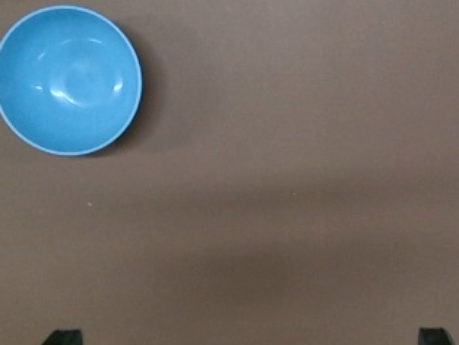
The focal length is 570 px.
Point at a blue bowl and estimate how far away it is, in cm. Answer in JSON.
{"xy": [69, 79], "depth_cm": 54.4}
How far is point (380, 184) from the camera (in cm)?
56.7
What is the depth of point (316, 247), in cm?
57.2
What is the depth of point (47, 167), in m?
0.56
